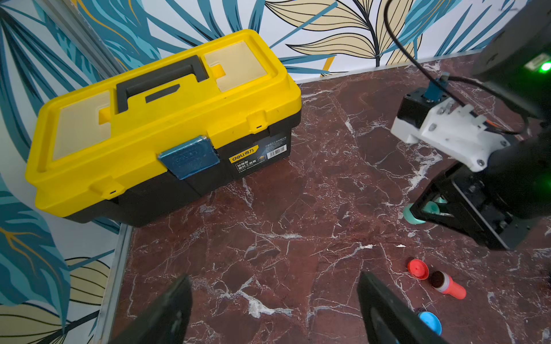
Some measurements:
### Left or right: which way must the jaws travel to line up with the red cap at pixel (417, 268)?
Right!

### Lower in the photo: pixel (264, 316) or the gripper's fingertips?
In the photo, pixel (264, 316) appears lower than the gripper's fingertips.

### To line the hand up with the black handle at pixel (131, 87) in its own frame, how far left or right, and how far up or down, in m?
In the gripper's frame, pointing the fingers straight at the black handle at pixel (131, 87) calls for a shift of 0.211 m to the left and 0.063 m up.

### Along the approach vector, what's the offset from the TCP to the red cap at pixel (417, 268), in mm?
Close to 140 mm.

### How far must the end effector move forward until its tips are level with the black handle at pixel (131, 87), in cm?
24.2 cm ahead.

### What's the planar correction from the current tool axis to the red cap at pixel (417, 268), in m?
In the gripper frame, pointing the fingers straight at the red cap at pixel (417, 268) calls for a shift of 0.221 m to the right and 0.172 m down.

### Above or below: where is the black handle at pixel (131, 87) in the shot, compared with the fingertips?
In the shot, the black handle at pixel (131, 87) is above the fingertips.

